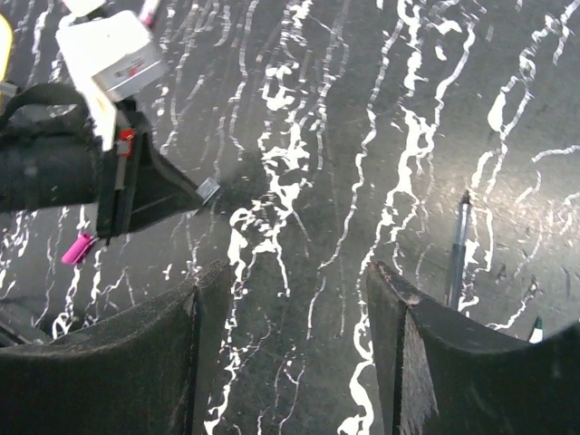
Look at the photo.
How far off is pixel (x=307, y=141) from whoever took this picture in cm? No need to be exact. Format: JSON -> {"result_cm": 34}
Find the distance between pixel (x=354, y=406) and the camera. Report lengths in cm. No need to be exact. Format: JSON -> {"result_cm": 30}
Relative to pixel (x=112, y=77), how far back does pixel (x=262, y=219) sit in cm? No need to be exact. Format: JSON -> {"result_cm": 12}
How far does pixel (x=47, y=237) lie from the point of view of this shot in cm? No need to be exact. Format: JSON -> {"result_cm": 48}
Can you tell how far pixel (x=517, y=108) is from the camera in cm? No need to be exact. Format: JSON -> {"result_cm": 26}
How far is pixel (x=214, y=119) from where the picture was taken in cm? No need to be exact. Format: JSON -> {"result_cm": 38}
